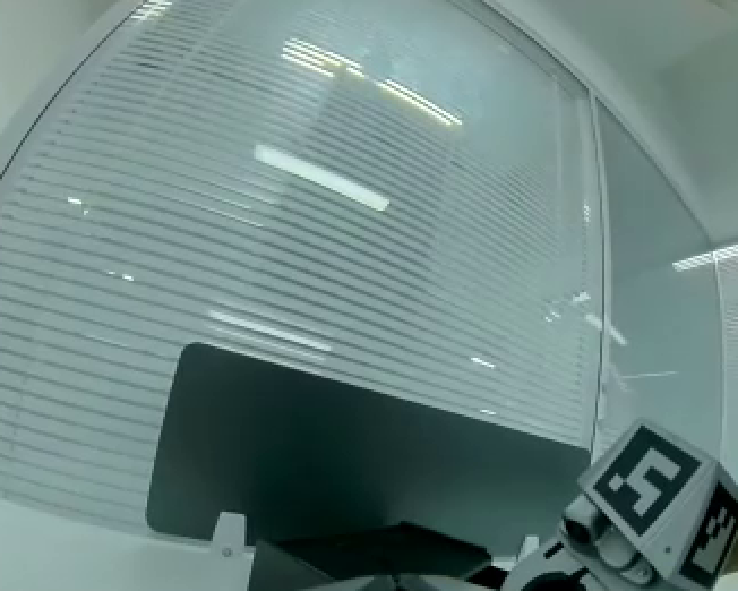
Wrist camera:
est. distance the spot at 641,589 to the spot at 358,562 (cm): 23
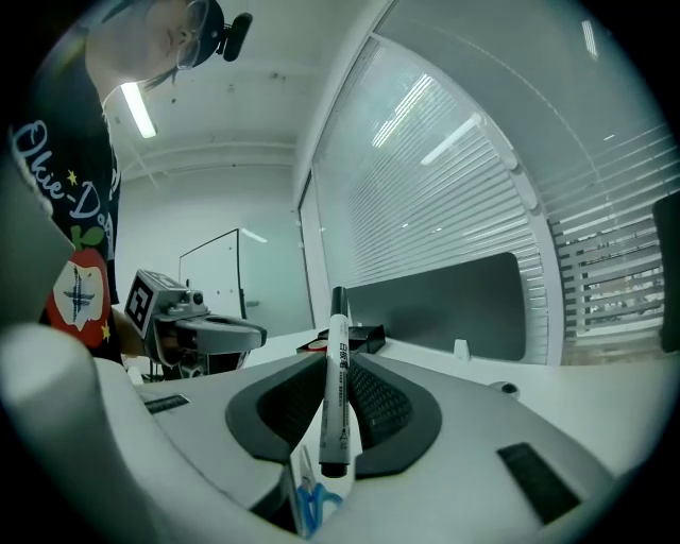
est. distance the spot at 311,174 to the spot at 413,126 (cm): 128
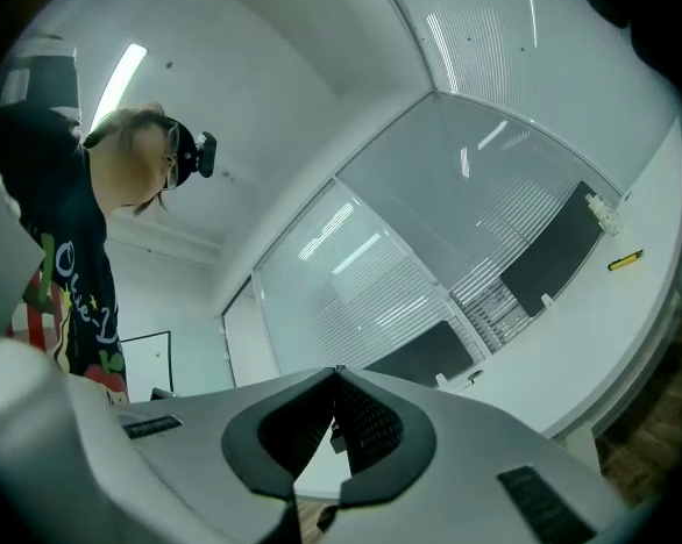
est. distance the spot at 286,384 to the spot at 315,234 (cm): 135
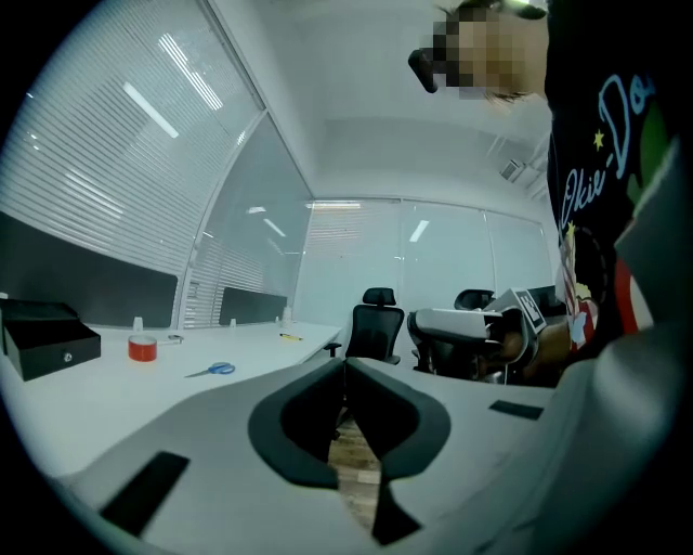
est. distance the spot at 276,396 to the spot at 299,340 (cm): 96
